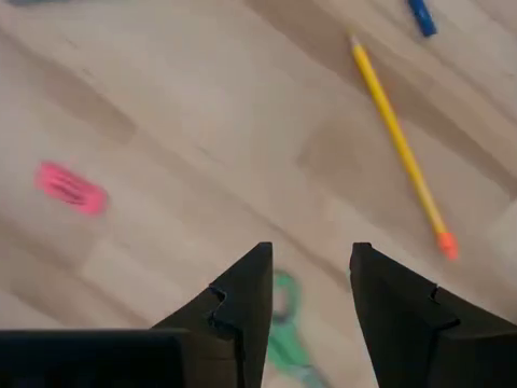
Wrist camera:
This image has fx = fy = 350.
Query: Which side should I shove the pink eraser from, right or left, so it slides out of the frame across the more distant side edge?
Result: left
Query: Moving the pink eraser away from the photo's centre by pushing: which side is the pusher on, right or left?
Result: right
